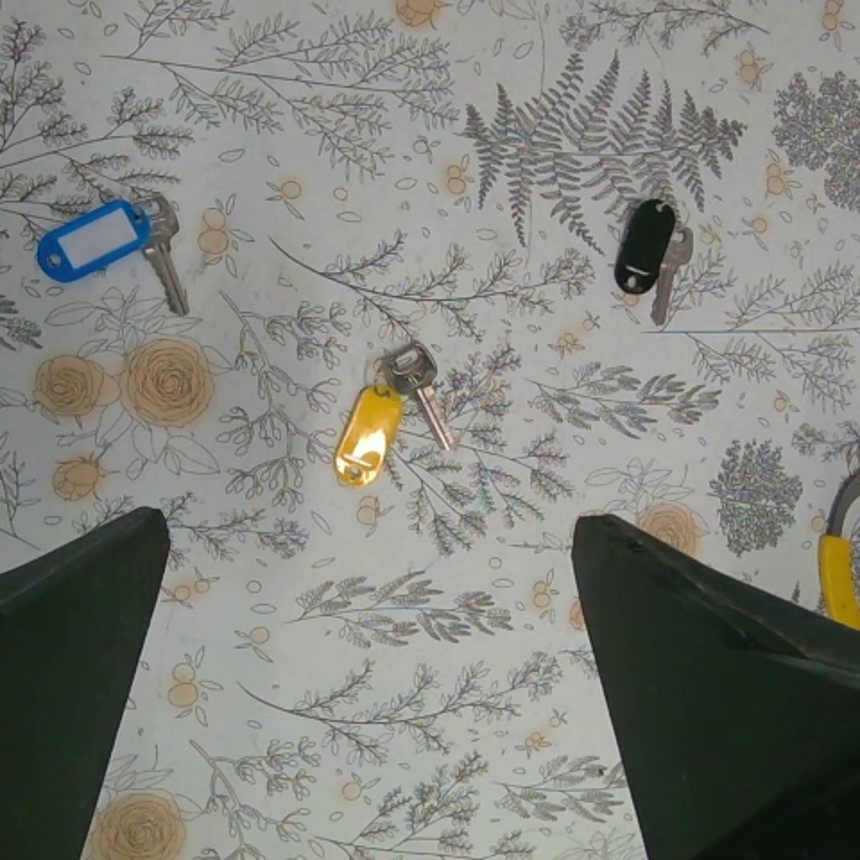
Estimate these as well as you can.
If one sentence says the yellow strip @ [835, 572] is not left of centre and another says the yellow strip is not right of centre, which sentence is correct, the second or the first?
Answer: The first.
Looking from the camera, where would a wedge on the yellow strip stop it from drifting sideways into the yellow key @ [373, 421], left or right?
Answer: Left.
